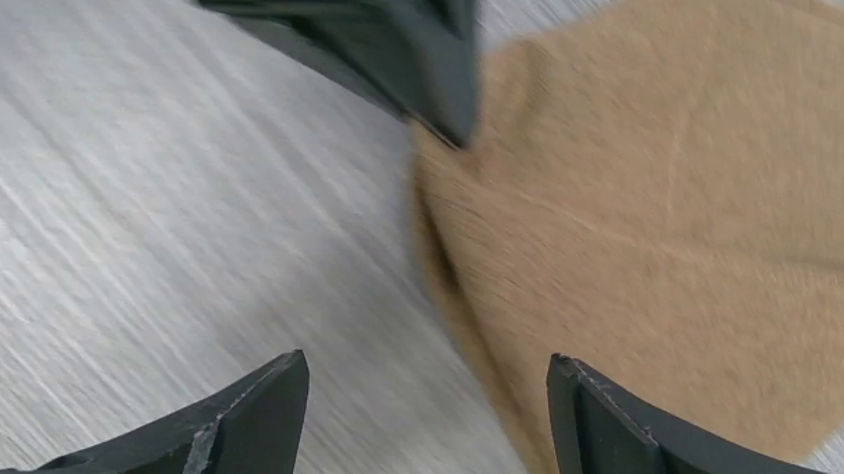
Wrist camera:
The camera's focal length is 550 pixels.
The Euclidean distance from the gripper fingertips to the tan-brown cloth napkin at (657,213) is 16.0 centimetres.
